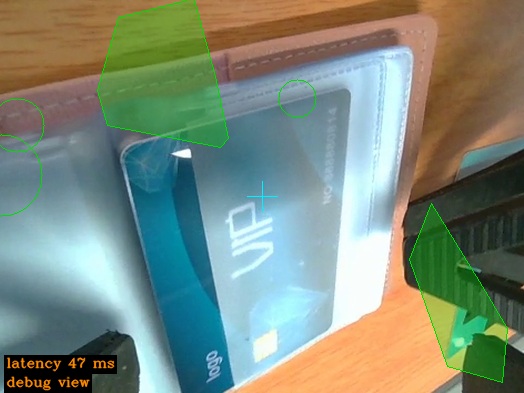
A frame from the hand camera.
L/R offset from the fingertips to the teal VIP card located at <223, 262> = 1.9 cm left
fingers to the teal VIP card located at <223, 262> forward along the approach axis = 1.8 cm
